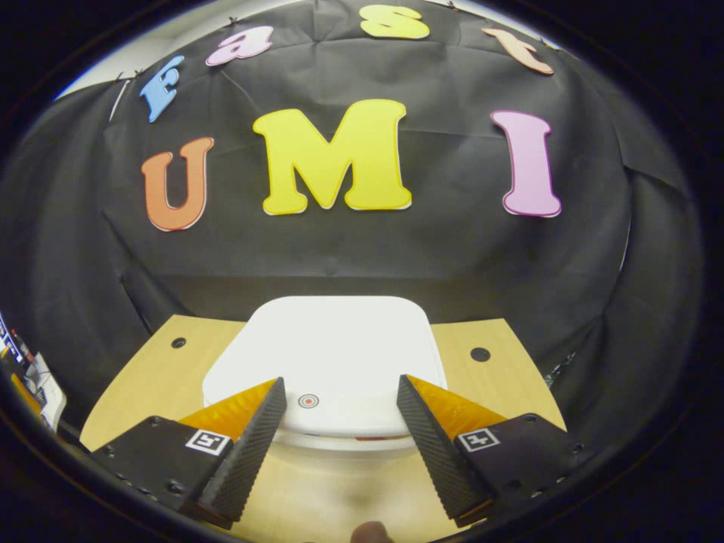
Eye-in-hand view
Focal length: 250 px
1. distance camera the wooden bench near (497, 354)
I'd estimate 51.3 cm.
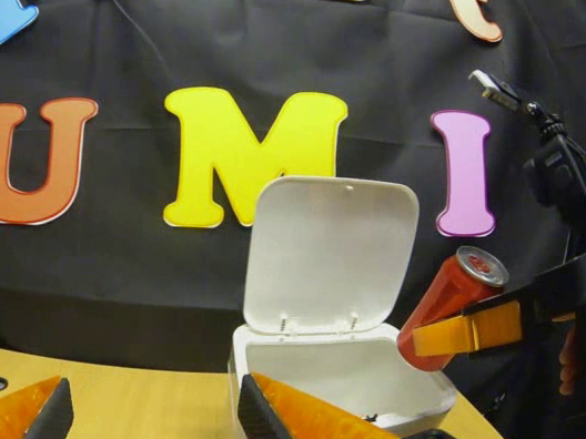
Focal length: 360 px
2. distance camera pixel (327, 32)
I'd estimate 64.1 cm.
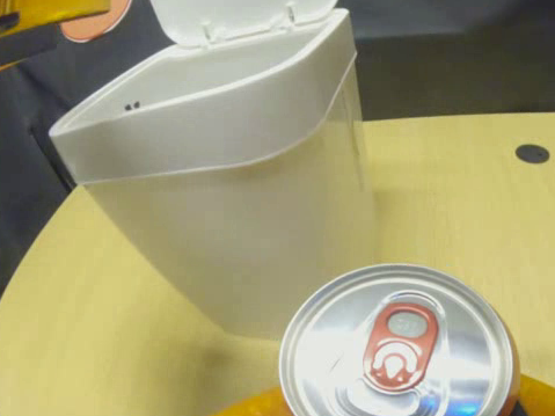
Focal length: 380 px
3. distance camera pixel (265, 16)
I'd estimate 30.4 cm.
